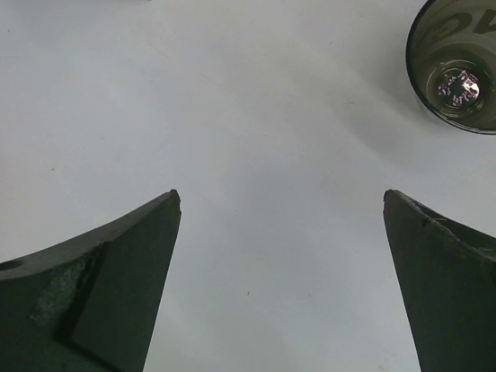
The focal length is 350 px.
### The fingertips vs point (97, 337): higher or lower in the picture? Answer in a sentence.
In the picture, the fingertips appear higher than point (97, 337).

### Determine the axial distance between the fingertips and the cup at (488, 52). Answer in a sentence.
In the pointing direction, the distance still to close between the jaws and the cup at (488, 52) is 136 mm.

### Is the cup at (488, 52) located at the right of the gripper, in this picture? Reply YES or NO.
YES

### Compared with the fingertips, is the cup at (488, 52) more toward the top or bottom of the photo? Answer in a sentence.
The cup at (488, 52) is closer to the top edge than the fingertips.

